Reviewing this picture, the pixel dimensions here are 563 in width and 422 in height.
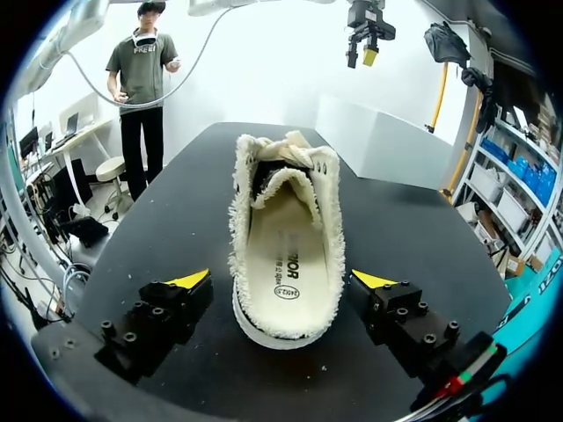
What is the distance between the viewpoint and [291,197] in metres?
0.182

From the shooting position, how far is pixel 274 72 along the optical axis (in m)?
1.169

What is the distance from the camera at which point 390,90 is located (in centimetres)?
119.7

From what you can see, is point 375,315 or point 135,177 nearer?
point 375,315

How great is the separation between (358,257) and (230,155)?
1.000 feet

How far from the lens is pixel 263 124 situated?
0.612 metres

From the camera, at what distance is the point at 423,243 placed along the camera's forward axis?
21.3 cm

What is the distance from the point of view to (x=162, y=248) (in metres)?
0.161

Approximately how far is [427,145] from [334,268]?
1.289 feet

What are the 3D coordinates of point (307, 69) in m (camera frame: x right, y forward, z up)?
(0.195, 1.157, 1.108)

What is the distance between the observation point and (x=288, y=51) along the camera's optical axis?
1.054 meters

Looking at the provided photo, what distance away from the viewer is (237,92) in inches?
49.41

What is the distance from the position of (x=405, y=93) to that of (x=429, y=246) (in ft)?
5.798

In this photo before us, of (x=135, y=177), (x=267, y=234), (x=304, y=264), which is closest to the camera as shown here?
(x=304, y=264)

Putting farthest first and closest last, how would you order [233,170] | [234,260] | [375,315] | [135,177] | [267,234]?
[135,177] > [233,170] > [267,234] > [234,260] > [375,315]

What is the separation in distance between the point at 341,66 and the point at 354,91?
0.249m

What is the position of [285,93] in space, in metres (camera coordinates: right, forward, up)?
(0.021, 1.284, 0.931)

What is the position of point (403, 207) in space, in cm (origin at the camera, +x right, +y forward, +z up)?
(21.8, 28.5, 0.3)

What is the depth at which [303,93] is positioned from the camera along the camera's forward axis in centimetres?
128.4

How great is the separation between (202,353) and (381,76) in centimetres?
187.5

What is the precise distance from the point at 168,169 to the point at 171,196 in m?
0.103

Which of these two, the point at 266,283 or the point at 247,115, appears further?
the point at 247,115
